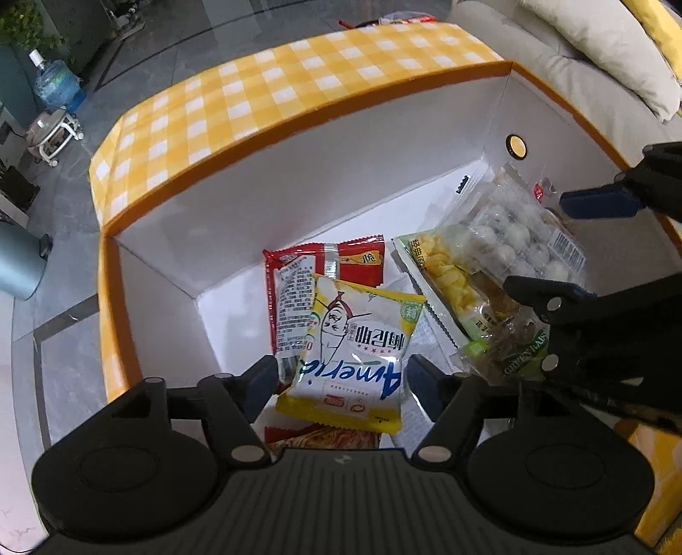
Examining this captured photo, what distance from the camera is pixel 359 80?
325 millimetres

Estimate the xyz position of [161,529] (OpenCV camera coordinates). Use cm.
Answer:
(-3.0, 4.0, 3.4)

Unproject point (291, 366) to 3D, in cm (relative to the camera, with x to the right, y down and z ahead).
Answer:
(-3.1, 4.9, 18.8)

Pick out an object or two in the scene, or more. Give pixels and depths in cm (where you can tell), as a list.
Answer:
- yellow-and-white chip packet [353,350]: 16.8 cm
- corn-printed bag [460,294]: 19.1 cm
- red packet [324,273]
- white box [299,179]: 18.5 cm

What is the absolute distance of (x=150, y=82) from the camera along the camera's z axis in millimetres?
1133

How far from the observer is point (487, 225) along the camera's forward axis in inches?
7.06

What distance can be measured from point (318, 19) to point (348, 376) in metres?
1.778

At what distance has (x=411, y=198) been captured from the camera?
253mm

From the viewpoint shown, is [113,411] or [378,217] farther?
[378,217]

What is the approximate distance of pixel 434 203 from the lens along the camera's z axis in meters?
0.250

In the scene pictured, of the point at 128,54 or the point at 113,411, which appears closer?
the point at 113,411

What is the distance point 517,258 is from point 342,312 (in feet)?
0.360

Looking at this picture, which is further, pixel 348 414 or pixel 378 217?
pixel 378 217

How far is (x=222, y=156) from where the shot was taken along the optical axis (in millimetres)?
142

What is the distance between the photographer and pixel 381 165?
0.211 metres

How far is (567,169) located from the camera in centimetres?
17.9

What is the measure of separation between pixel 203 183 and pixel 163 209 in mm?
26

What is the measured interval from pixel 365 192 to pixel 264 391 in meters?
0.164
